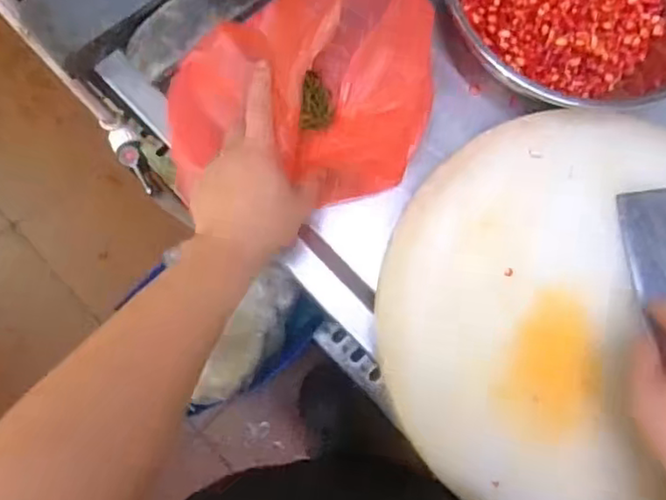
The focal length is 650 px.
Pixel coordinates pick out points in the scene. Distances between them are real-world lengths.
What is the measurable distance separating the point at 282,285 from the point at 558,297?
74.7 centimetres

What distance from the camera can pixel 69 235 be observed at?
1.489 m

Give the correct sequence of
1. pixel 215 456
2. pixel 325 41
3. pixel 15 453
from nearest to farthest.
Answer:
1. pixel 15 453
2. pixel 325 41
3. pixel 215 456

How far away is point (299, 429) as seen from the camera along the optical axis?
144.2 cm

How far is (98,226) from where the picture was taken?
1496mm

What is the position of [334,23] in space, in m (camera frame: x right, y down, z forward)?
(0.002, -0.171, 0.483)

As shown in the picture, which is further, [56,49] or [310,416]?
[310,416]

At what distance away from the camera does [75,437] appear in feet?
1.243

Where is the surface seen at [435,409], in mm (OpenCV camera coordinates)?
(91, 140, 572)

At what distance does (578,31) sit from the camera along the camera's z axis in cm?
63.0

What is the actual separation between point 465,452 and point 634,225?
26.1 cm

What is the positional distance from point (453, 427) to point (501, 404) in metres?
0.046

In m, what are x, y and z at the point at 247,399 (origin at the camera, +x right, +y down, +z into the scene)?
(-0.184, 0.324, 1.431)

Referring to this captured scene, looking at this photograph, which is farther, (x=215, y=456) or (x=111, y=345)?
(x=215, y=456)

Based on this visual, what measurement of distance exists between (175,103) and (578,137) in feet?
1.243

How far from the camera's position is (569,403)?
1.835 ft

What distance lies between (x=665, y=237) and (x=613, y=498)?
23.8 cm

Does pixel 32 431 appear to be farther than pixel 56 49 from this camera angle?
No

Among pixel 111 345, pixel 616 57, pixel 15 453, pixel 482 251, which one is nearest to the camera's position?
pixel 15 453

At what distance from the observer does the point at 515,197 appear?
58.9cm

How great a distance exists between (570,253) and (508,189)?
0.082 m

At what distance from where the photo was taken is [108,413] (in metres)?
0.394

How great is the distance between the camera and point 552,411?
55.9 centimetres
